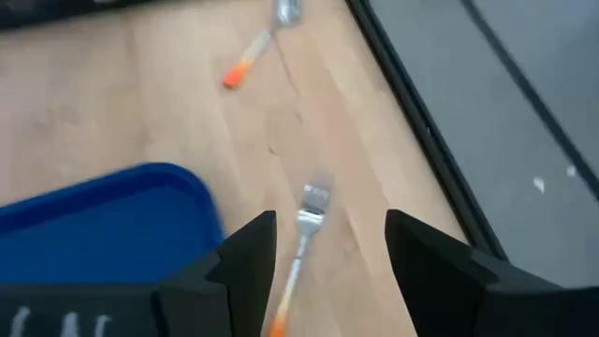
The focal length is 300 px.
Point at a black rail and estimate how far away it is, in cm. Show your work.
Position in the image: (422, 131)
Opposite edges: (416, 137), (435, 126)
Size in pixels = √((435 − 416)² + (137 − 126)²) = 22 px
Real size ≈ 2.4 cm
Distance = focal length × real size ÷ size in pixels = 300 × 2.4 ÷ 22 = 32.7 cm
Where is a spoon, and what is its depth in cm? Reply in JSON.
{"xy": [262, 42], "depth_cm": 38.8}
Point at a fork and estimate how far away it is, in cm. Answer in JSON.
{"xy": [304, 233], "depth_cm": 30.8}
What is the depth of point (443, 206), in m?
0.327
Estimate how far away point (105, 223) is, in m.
0.301
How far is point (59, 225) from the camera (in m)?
0.297
